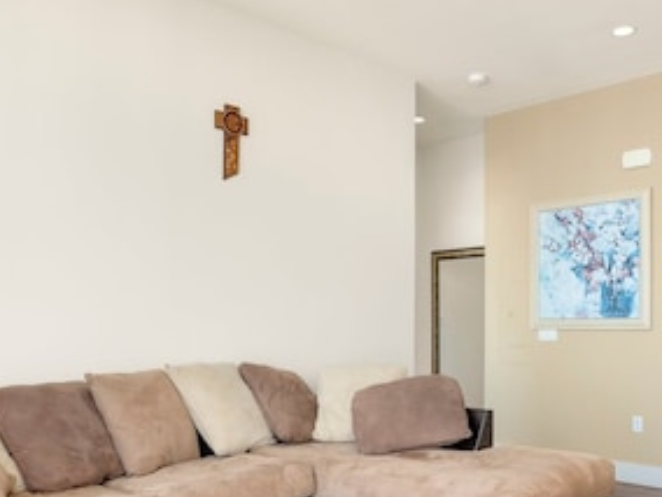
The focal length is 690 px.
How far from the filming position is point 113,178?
3734mm

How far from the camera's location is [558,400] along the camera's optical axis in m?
5.15

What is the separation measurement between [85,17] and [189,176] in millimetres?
902

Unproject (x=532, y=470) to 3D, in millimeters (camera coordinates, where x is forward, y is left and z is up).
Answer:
(2731, -849, -929)

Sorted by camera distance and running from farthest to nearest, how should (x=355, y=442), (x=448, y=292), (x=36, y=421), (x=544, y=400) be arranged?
(x=448, y=292) → (x=544, y=400) → (x=355, y=442) → (x=36, y=421)

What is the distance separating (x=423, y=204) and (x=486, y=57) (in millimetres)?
2472

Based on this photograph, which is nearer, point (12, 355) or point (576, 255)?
point (12, 355)

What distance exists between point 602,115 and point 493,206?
115cm

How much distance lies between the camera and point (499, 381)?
562cm

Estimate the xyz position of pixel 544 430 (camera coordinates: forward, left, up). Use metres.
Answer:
(5.22, -1.71, -1.45)

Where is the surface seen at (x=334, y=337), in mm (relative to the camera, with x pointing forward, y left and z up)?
(4638, -40, -611)

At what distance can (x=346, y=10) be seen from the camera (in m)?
4.22

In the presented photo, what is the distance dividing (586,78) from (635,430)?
2581 mm

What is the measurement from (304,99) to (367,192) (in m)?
0.77

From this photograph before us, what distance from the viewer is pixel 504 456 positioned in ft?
9.91

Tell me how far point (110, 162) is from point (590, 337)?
3515 millimetres

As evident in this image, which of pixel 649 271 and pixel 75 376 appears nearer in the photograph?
pixel 75 376

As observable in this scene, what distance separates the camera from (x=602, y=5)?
3.94m

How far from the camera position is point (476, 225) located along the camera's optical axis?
6.50m

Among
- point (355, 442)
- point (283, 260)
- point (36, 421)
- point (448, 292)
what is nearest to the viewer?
point (36, 421)

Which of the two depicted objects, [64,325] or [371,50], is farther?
[371,50]

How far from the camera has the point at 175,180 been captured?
3.97 metres

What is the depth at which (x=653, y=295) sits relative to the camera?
4689mm
